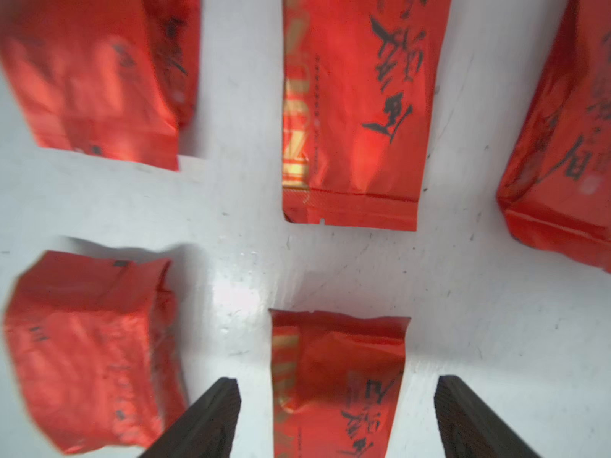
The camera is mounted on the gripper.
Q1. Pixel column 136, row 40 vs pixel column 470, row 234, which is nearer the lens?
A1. It looks like pixel column 136, row 40 is nearer.

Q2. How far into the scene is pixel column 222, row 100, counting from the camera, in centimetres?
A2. About 9.9 centimetres.

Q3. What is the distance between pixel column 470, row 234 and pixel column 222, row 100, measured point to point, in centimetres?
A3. Somewhere around 11.1 centimetres.

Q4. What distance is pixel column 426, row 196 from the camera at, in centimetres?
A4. Close to 10.3 centimetres.

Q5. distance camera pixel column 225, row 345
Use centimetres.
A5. 12.0 centimetres or so.

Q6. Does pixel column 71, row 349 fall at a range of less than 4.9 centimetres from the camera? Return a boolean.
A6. False

